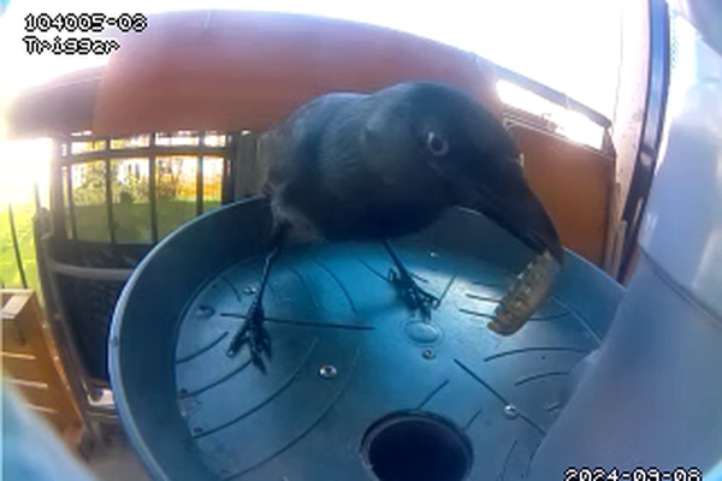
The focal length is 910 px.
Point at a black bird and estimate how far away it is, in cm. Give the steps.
Position in the image: (394, 180)
Edge pixels: (271, 197), (519, 164)
Span in pixels = √((519 − 271)² + (197 − 164)²) = 250 px
True span ≈ 16.2 cm
Depth = focal length × true span ÷ span in pixels = 910 × 16.2 ÷ 250 = 59.0 cm
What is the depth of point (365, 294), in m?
0.642
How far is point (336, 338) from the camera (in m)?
0.587
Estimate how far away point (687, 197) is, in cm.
36.6
